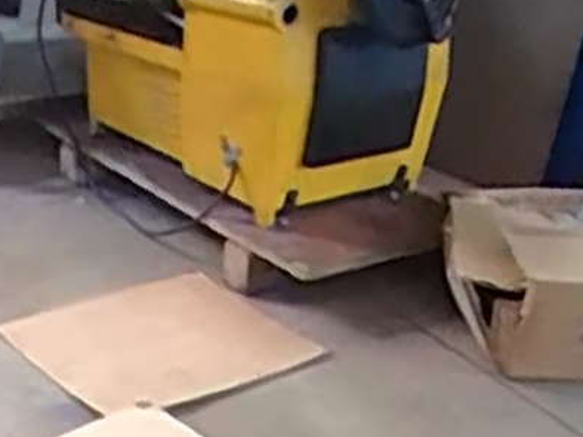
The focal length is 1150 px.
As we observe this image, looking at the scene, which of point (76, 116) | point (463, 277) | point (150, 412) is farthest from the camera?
point (76, 116)

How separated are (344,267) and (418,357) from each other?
216 millimetres

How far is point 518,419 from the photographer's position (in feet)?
4.310

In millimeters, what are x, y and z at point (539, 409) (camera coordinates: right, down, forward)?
(274, 211, 1298)

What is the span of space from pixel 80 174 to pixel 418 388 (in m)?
0.748

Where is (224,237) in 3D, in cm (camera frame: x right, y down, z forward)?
(-9.3, 2.6, 158.2)

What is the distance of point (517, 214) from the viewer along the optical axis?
152.9 centimetres

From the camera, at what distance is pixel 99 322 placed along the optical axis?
5.519 feet

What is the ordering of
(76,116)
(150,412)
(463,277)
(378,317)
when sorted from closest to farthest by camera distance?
(150,412)
(463,277)
(378,317)
(76,116)

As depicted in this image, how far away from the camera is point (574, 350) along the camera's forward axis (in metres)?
1.376

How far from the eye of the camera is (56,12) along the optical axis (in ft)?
6.498

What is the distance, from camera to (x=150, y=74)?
1769 millimetres

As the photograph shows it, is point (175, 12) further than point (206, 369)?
Yes

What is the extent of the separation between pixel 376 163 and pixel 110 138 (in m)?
0.454

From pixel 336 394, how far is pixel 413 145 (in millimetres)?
473

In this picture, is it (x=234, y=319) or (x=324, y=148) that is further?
(x=324, y=148)

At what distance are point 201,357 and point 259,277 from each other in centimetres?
13.4

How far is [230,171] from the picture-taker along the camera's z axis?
1.610 meters

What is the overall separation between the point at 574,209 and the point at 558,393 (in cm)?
31.5

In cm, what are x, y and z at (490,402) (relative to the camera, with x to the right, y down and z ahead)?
(22.8, 21.1, 134.1)

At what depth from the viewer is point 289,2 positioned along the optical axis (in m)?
1.461

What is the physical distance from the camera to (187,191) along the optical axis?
1697mm

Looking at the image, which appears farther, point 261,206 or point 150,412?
point 261,206
